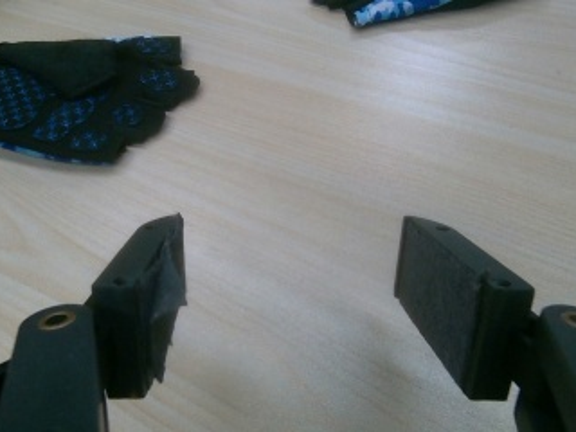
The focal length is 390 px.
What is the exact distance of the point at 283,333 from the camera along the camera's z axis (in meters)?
0.13

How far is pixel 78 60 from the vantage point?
0.20m

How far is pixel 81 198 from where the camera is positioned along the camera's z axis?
0.16m

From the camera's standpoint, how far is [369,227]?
0.14 m

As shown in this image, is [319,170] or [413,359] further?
[319,170]

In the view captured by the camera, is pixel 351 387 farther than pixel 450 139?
No

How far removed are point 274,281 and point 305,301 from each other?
0.041 ft

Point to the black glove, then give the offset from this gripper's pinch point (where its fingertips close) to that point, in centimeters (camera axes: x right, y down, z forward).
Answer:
(67, 99), offset (-10.8, -6.4, 7.1)

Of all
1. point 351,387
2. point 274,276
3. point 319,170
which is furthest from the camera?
point 319,170

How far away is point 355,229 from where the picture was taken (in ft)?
0.48

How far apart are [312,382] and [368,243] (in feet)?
0.17

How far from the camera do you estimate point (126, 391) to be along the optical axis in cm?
6.6

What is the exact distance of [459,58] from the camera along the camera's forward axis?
19.5 cm

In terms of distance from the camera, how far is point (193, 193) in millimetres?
160

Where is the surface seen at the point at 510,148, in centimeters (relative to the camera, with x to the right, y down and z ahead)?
(8.7, -2.7, 16.2)

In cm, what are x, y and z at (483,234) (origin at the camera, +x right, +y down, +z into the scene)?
(6.7, 0.7, 14.0)

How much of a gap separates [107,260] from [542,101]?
0.19 meters
